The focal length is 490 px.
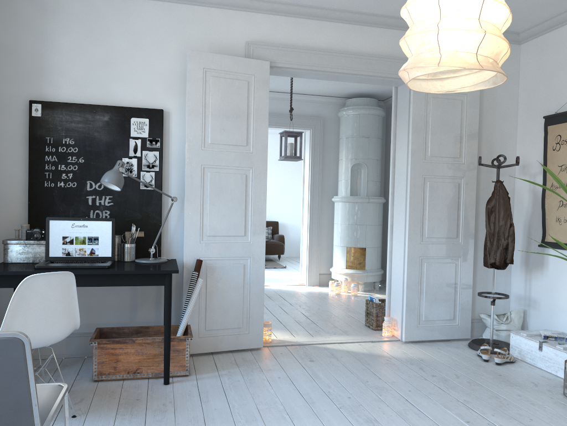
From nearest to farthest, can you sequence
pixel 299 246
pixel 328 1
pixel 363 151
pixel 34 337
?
pixel 34 337 → pixel 328 1 → pixel 363 151 → pixel 299 246

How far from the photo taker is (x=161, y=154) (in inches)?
150

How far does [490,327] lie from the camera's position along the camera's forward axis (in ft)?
14.0

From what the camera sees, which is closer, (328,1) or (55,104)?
(55,104)

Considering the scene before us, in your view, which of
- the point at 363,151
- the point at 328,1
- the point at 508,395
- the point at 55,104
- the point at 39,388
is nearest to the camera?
the point at 39,388

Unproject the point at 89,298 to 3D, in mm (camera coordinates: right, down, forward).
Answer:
(-1487, 588, 3773)

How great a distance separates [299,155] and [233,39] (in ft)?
6.00

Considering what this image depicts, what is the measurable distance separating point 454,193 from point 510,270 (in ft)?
3.26

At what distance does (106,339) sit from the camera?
10.6 feet

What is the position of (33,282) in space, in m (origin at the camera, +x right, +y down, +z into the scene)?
(-1.25, 0.30, 2.45)

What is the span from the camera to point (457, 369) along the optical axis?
12.1 ft

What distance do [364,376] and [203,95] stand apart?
2.40m

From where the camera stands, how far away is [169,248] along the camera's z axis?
3.90 meters

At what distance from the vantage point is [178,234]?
154 inches

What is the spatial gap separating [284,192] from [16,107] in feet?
26.2

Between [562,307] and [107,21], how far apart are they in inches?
169

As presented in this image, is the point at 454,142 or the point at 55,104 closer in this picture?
the point at 55,104

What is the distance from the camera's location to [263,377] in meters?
3.40

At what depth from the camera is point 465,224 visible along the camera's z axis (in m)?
4.44

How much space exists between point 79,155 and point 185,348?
1.63 meters

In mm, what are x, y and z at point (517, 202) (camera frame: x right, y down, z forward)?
(2197, -186, 4601)

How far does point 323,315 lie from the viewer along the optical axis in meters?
5.38

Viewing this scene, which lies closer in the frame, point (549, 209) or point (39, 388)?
point (39, 388)
